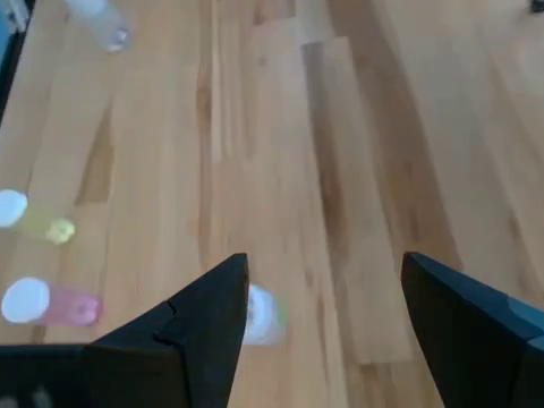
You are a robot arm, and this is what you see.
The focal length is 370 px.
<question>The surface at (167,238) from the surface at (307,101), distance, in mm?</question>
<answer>164 mm</answer>
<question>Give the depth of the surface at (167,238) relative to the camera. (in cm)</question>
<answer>29.7 cm</answer>
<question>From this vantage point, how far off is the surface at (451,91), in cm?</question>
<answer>29.1 cm</answer>
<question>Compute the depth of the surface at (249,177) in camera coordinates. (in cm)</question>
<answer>30.2 cm</answer>
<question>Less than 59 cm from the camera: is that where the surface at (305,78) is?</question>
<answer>Yes</answer>
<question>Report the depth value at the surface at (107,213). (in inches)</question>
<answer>12.6 in</answer>
